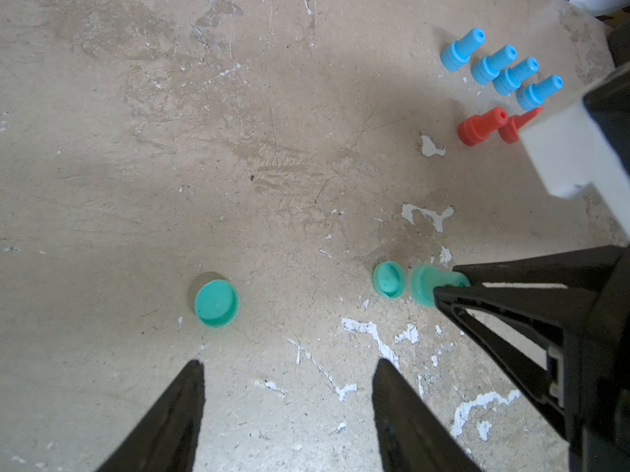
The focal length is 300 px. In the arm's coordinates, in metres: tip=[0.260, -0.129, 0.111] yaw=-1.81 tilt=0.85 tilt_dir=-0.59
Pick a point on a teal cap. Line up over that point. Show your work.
Teal cap: at (217, 298)
Going straight down, the gripper lands at: (233, 345)
Offset right in the picture ≈ -0.012 m
Offset up in the picture ≈ 0.026 m
Picture right, in the arm's axes = (cos(yaw), sin(yaw)) = (cos(-1.81), sin(-1.81)) = (-0.237, -0.972)
Picture up, in the arm's axes = (-sin(yaw), cos(yaw)) = (0.972, -0.237)
Move = offset right × picture right + offset up × picture up = -0.012 × (-0.237, -0.972) + 0.026 × (0.972, -0.237) = (0.028, 0.006) m
Target = tip + move = (0.260, -0.129) + (0.028, 0.006) = (0.288, -0.123) m
Distance to move = √(0.028² + 0.006²) = 0.029 m
Lined up before the move (within 0.02 m)? 0.029 ≥ 0.02, so no
